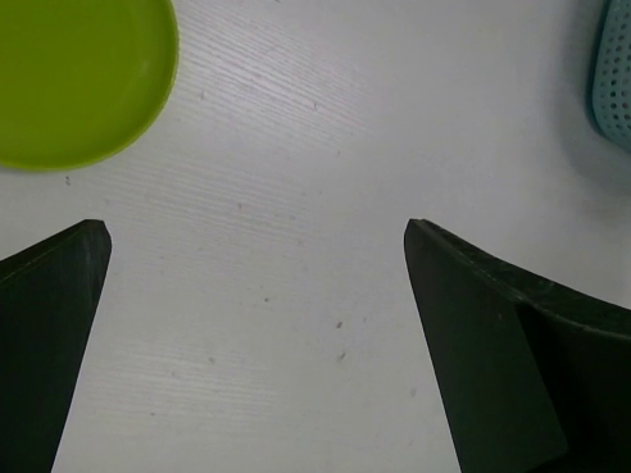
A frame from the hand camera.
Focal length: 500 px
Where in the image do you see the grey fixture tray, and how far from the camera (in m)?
I don't see the grey fixture tray anywhere in the frame.
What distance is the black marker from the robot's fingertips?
This image doesn't seem to have a black marker in it.
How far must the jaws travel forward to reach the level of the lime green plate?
0.16 m
